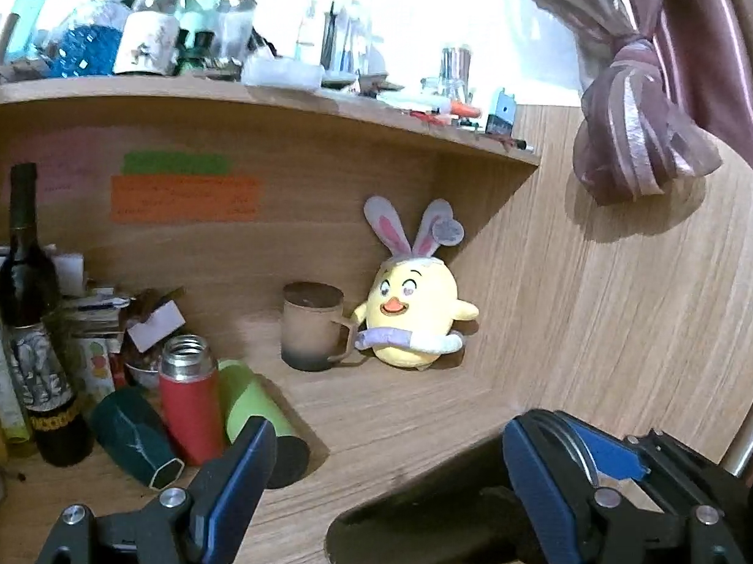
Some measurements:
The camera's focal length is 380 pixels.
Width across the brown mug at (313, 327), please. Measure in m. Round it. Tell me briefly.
The width of the brown mug at (313, 327) is 0.10 m.
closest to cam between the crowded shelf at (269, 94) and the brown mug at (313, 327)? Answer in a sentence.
Between the brown mug at (313, 327) and the crowded shelf at (269, 94), the nearer to the camera turns out to be the crowded shelf.
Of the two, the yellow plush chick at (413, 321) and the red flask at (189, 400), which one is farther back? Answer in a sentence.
Of the yellow plush chick at (413, 321) and the red flask at (189, 400), the one with the larger depth is the yellow plush chick.
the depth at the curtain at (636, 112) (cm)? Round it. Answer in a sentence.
In this image, the depth of the curtain at (636, 112) is roughly 26 cm.
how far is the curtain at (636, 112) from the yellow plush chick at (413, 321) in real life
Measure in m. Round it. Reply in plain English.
Straight-line distance, the yellow plush chick at (413, 321) to the curtain at (636, 112): 0.41 m.
